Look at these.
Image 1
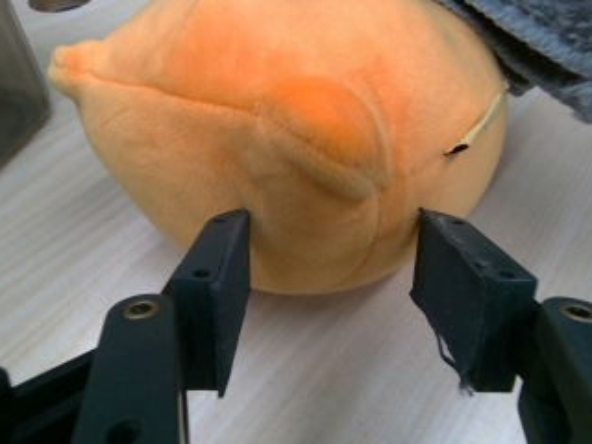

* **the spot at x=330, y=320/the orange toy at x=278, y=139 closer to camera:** the orange toy at x=278, y=139
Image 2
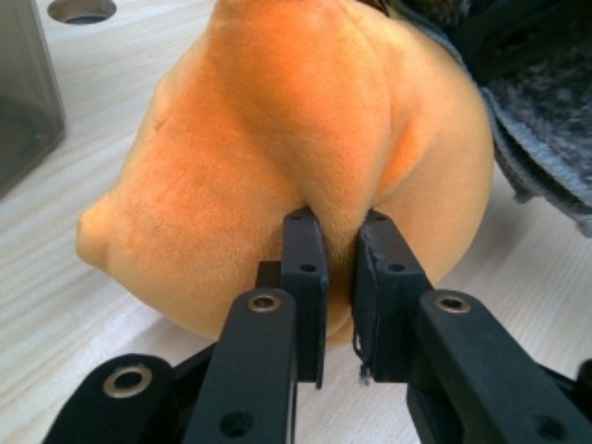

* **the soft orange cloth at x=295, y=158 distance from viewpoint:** 9 cm
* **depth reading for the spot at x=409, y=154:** 10 cm
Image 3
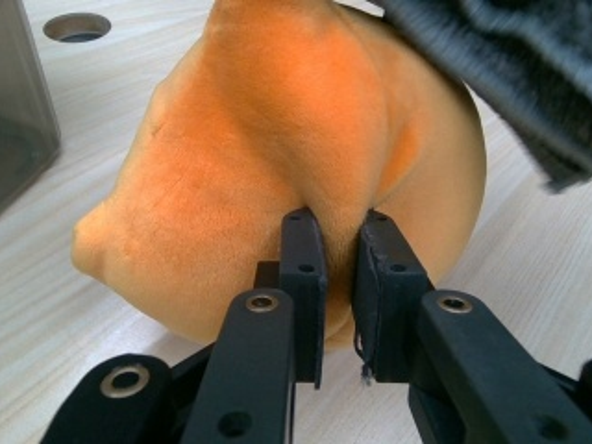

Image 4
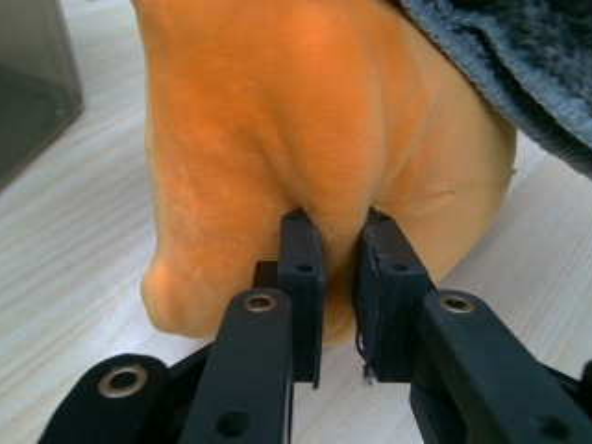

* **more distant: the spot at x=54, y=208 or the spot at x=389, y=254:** the spot at x=54, y=208
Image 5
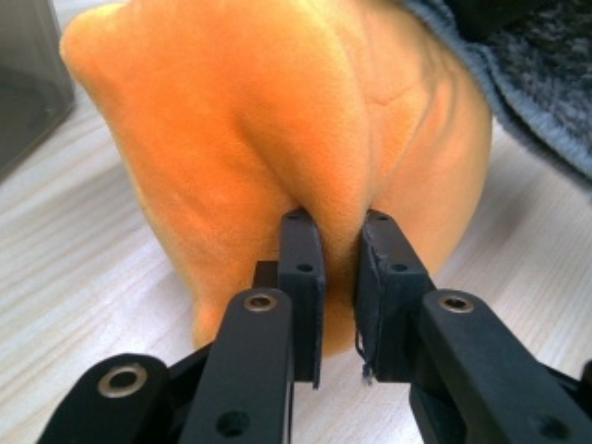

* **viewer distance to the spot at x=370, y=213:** 10 cm
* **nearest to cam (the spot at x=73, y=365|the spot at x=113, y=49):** the spot at x=113, y=49
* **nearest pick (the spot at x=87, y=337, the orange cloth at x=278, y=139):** the orange cloth at x=278, y=139
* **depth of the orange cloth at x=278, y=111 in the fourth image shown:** 10 cm
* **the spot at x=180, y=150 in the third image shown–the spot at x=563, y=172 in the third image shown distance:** 12 cm
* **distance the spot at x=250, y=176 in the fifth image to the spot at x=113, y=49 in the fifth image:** 4 cm
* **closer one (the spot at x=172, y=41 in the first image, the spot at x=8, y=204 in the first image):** the spot at x=172, y=41 in the first image
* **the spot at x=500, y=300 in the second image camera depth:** 20 cm
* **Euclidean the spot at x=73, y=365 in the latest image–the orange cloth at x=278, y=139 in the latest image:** 12 cm
